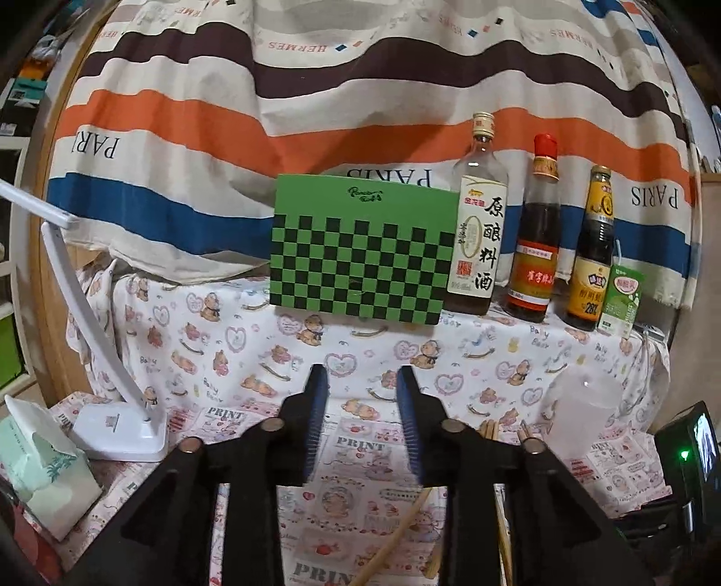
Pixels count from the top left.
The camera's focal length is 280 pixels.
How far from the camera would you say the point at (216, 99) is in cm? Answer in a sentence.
The distance between the lens and the point at (216, 99) is 23.3cm.
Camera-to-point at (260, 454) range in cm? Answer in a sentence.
In this image, the depth of the point at (260, 454) is roughly 6.4cm.
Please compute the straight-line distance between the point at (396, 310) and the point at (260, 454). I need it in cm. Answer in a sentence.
From the point at (396, 310) to the point at (260, 454) it is 21.6cm.
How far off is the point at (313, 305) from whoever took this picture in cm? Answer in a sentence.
The estimated depth of the point at (313, 305) from the camera is 27.2cm.
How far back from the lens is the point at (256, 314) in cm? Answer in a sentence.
The distance between the camera and the point at (256, 314) comes out to 29.9cm.
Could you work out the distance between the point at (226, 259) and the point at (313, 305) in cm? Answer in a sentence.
Between the point at (226, 259) and the point at (313, 305), the distance is 16.0cm.
